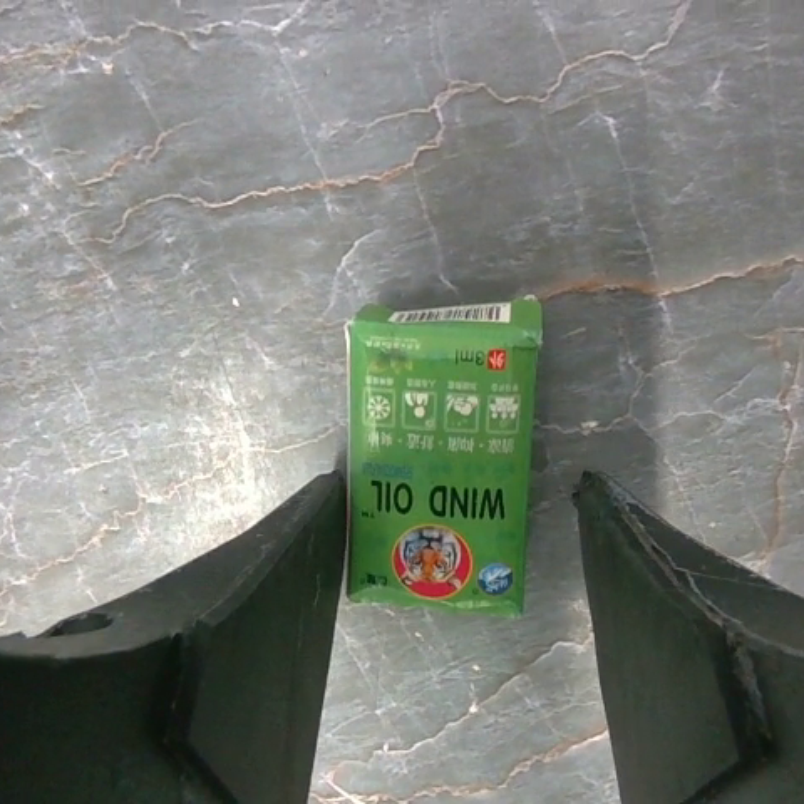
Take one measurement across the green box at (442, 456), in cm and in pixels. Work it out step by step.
Real span ~ 3.3 cm
Edges: (349, 456), (530, 456)
Span in pixels = 530 - 349 = 181 px
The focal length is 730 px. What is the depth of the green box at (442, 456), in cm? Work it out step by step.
Depth = focal length * real span / span in pixels = 730 * 3.3 / 181 = 13.3 cm
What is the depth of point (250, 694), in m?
0.082
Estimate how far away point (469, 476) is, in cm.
13.3
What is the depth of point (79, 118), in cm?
14.1
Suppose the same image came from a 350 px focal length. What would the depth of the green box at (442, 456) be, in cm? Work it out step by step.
Depth = focal length * real span / span in pixels = 350 * 3.3 / 181 = 6.4 cm
